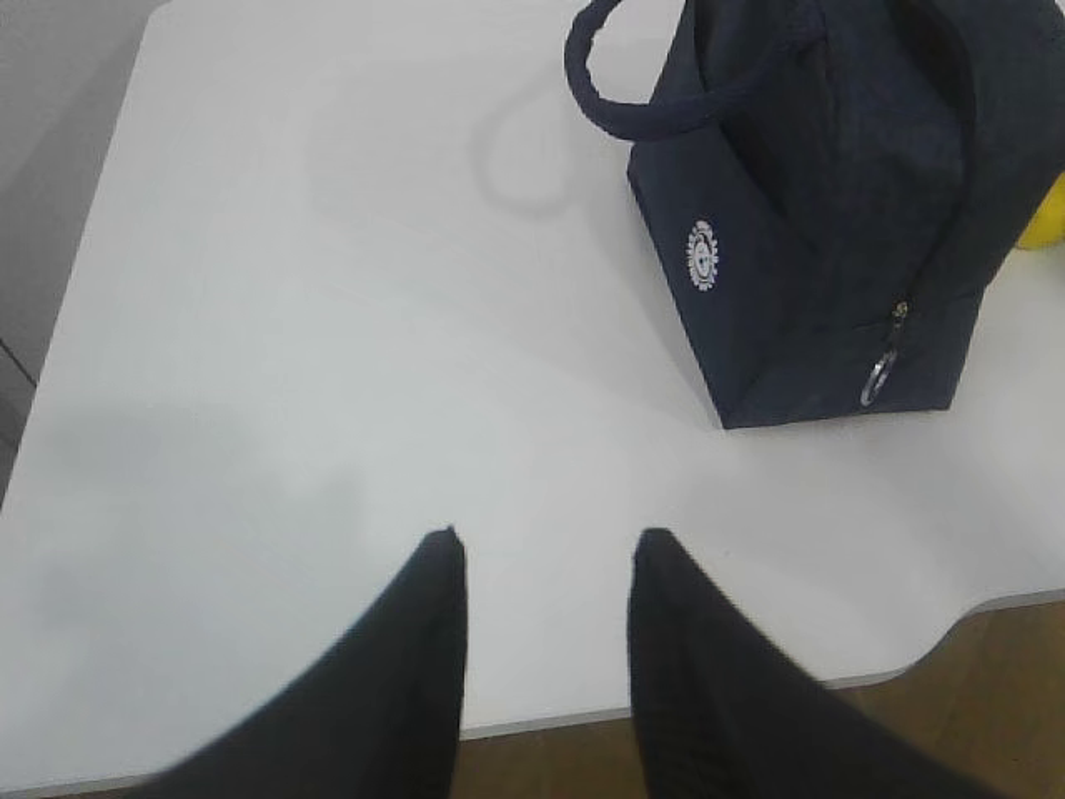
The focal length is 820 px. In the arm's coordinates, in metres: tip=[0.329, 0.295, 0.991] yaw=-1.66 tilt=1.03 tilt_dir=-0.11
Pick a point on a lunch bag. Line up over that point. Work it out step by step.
Lunch bag: at (832, 202)
Going straight down, the gripper lands: below the image
Offset right in the image ≈ 0.118 m
Offset up in the image ≈ 0.204 m
Image right, in the arm's axes = (cos(yaw), sin(yaw)) = (cos(-1.66), sin(-1.66)) = (-0.089, -0.996)
Image up, in the arm's axes = (-sin(yaw), cos(yaw)) = (0.996, -0.089)
Move = offset right * image right + offset up * image up = 0.118 * (-0.089, -0.996) + 0.204 * (0.996, -0.089) = (0.193, -0.136) m
Goal = tip + move = (0.329, 0.295) + (0.193, -0.136) = (0.522, 0.159) m
Distance to move = sqrt(0.193^2 + (-0.136)^2) = 0.236 m
Lined up already (within 0.02 m)? 0.236 >= 0.02, so no
